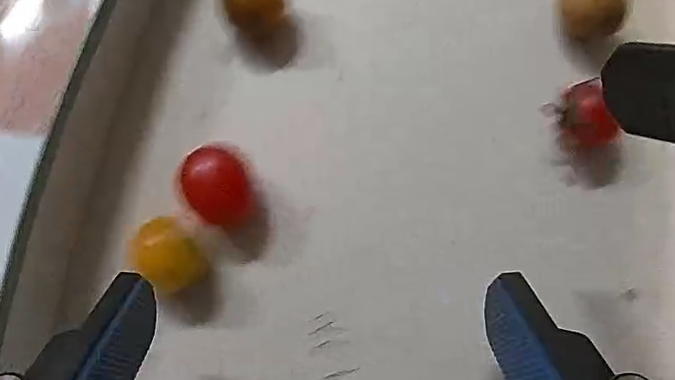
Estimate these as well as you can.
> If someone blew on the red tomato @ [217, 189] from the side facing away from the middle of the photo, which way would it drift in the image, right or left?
Right
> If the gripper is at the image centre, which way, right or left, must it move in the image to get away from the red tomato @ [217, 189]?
Right
